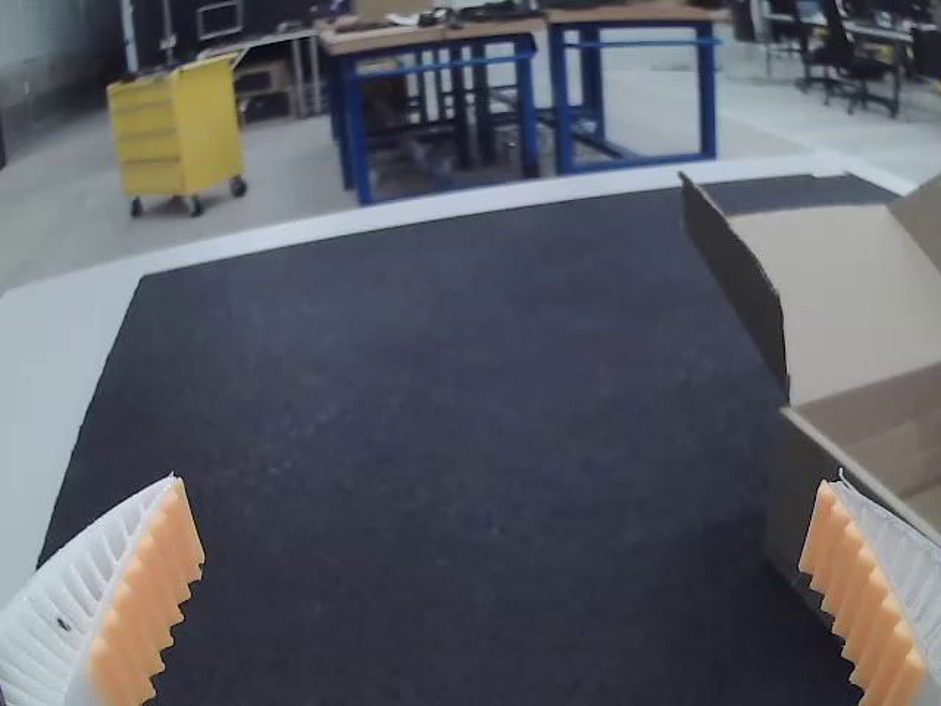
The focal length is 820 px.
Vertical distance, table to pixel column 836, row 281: 0.117 meters
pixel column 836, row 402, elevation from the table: 0.083 meters
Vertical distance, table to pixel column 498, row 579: 0.000 meters
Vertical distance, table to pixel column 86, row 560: 0.210 meters
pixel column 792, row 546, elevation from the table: 0.022 meters
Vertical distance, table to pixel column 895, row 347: 0.095 meters
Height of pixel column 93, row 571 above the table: 0.210 meters
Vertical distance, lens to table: 0.276 meters
